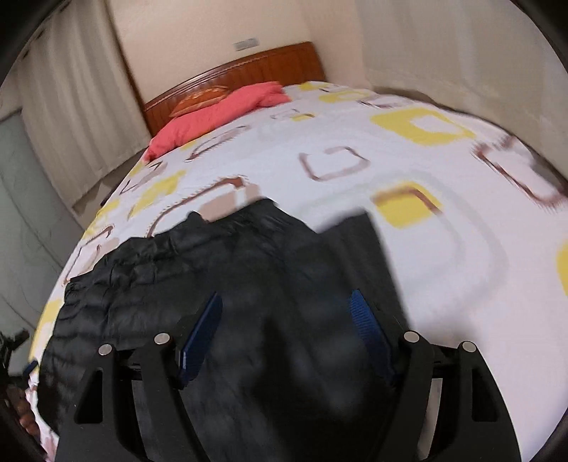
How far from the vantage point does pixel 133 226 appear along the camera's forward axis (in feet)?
1.523

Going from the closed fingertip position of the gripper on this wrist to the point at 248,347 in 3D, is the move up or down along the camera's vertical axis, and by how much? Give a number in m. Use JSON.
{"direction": "down", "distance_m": 0.048}

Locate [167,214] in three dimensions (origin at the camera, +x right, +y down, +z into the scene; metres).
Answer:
(-0.268, -0.057, 0.437)

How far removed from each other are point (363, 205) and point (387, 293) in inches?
5.65

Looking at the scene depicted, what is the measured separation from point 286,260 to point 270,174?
0.826 ft

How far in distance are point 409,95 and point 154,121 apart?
168.6 cm

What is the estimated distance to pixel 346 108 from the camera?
644 mm

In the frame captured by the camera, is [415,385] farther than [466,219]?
No

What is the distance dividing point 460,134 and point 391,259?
0.425 metres

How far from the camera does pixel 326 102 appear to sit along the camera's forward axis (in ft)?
2.579

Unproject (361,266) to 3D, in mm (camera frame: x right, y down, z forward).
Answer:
(67, 24, 191)

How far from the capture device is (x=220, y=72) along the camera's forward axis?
1195mm

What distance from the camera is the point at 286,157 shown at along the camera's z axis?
455 millimetres

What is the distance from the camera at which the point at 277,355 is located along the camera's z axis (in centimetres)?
14.9

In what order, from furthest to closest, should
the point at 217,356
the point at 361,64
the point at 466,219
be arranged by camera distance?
1. the point at 361,64
2. the point at 466,219
3. the point at 217,356

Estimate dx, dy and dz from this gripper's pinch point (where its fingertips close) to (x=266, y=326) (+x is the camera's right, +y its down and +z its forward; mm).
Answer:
(-18, 33, 37)

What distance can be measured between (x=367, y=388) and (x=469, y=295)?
137mm

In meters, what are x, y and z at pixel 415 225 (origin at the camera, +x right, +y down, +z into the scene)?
(0.153, -0.018, 0.231)

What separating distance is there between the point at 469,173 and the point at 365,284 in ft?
0.970

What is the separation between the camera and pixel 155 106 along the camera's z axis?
1.228 metres

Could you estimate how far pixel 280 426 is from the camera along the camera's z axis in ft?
0.359

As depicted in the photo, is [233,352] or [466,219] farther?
[466,219]

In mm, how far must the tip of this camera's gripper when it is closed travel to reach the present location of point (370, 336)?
57

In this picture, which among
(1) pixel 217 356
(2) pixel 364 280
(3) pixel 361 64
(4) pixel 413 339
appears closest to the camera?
(4) pixel 413 339

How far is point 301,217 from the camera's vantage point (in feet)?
0.982

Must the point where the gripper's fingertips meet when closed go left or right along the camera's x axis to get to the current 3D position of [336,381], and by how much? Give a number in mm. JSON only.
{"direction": "right", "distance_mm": 33}
